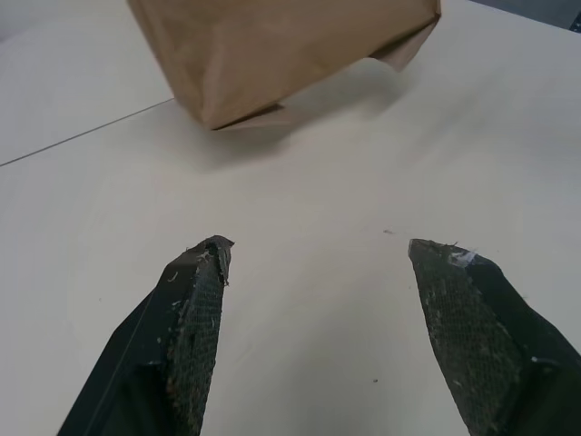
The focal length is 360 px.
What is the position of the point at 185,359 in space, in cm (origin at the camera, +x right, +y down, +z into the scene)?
(-1.9, 2.6, 6.5)

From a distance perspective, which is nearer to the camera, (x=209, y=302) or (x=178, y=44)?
(x=209, y=302)

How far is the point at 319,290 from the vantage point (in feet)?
0.545

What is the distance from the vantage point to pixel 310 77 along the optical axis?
24.7 cm

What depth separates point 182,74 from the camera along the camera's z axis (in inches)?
8.23

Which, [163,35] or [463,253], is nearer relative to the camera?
[463,253]

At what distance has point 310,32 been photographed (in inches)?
8.92

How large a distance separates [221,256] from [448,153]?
0.801 ft

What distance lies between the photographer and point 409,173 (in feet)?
0.868

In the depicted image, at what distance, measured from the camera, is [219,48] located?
0.676 feet

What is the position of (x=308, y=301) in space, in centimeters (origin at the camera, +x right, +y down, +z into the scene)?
(0.8, 3.7, 16.2)

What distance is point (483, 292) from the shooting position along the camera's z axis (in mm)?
69

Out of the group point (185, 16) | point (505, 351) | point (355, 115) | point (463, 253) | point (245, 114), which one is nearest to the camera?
point (505, 351)

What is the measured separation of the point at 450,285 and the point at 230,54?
0.188 metres

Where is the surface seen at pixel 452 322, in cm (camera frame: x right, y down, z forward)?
(3.5, 2.2, 7.7)

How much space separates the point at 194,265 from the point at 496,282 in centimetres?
6.3

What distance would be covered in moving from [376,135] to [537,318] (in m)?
0.246

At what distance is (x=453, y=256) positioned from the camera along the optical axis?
0.081 m

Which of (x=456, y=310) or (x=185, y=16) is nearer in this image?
(x=456, y=310)

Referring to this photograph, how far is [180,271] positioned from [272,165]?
0.191 m

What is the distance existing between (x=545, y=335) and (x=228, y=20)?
0.682ft

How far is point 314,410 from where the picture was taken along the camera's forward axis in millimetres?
128

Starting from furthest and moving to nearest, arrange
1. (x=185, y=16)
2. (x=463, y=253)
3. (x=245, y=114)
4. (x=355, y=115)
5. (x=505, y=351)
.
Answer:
(x=355, y=115) → (x=245, y=114) → (x=185, y=16) → (x=463, y=253) → (x=505, y=351)
